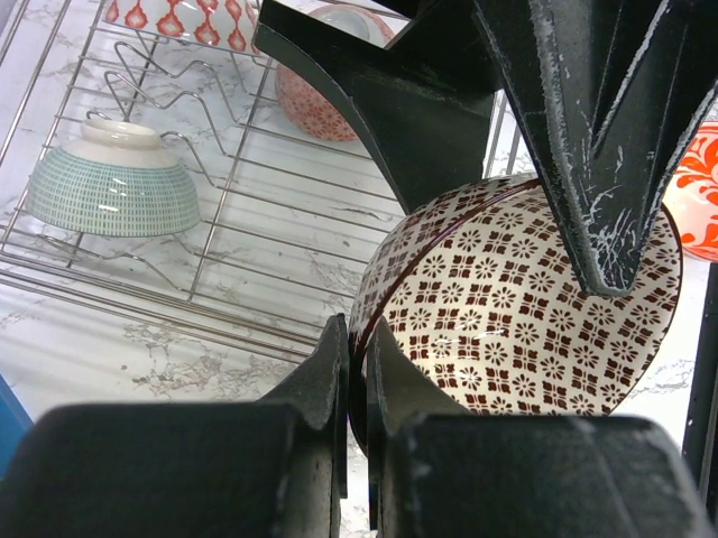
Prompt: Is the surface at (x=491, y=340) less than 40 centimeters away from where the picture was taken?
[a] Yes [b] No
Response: [a]

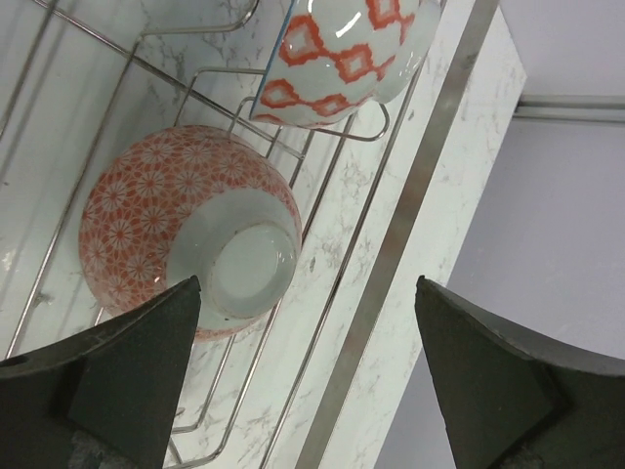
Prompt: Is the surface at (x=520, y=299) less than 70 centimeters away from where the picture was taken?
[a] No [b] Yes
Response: [b]

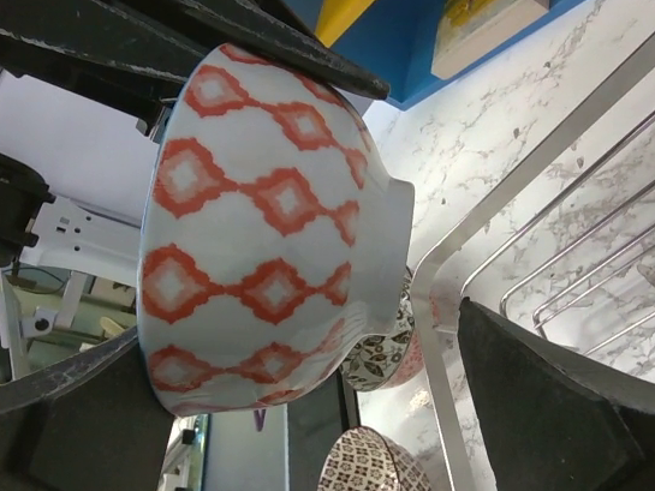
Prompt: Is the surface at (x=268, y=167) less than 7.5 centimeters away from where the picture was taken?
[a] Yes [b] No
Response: [b]

